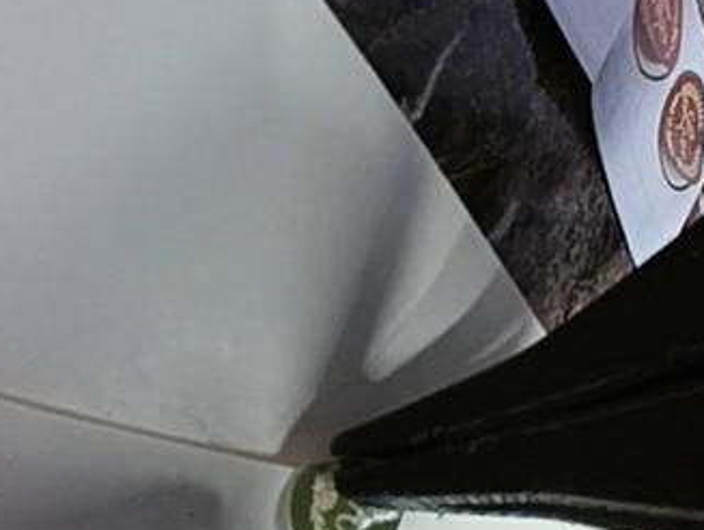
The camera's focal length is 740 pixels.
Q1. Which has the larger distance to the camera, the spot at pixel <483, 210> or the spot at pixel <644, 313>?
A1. spot at pixel <483, 210>

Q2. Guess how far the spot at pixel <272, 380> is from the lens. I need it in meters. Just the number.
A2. 0.109

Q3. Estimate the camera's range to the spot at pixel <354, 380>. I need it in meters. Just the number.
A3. 0.119

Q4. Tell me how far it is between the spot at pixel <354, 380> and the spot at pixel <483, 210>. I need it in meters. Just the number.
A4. 0.041

